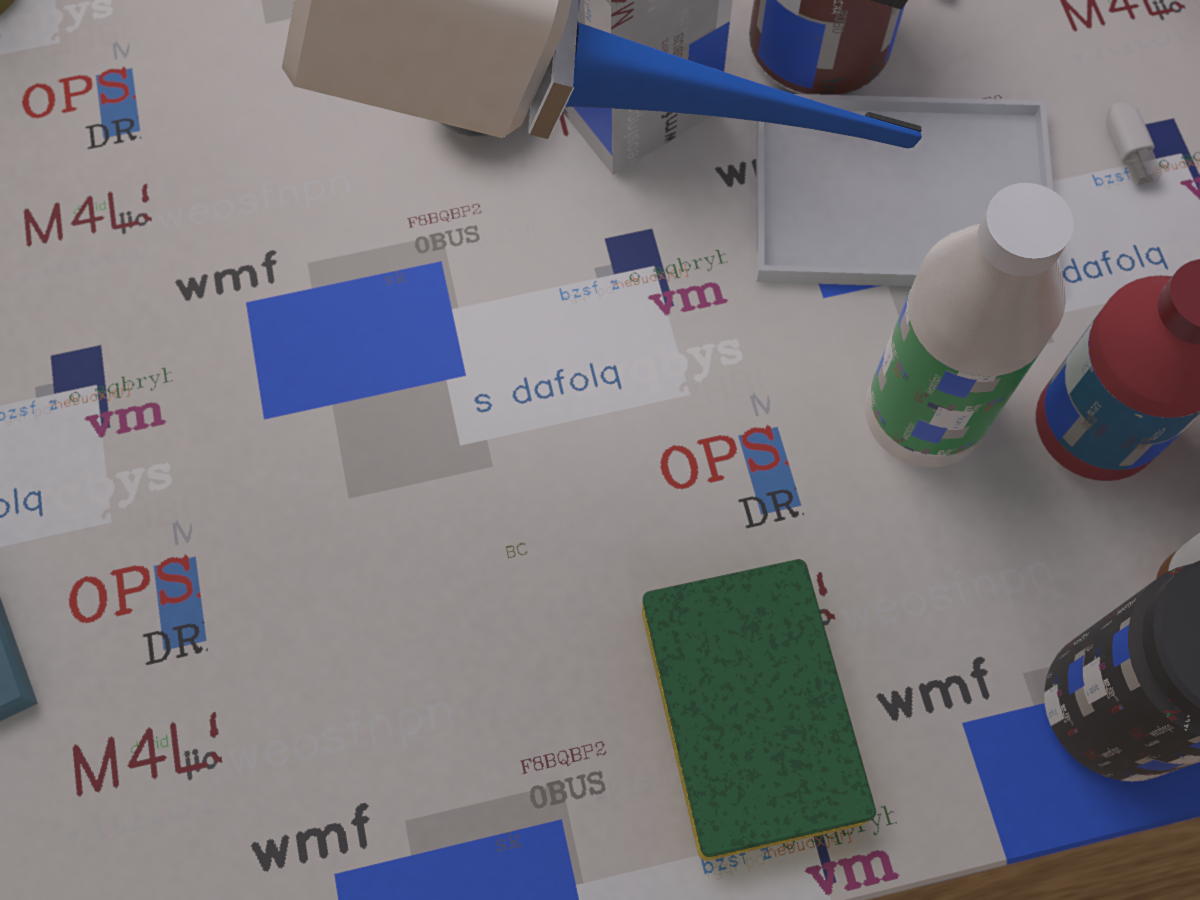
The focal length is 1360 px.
[INFO] estimated depth of the sponge seen at (755,710): 55.6 cm
[INFO] nearest to cam (point (156,841)|the plug seen at (1133,143)): Point (156,841)
[INFO] front-most of the tray seen at (887,190), the bottle seen at (971,328): The bottle
[INFO] range to point (635,120): 64.7 cm
[INFO] the sponge seen at (755,710) → the bottle seen at (971,328) length: 17.7 cm
[INFO] point (1066,495) camera depth: 61.5 cm
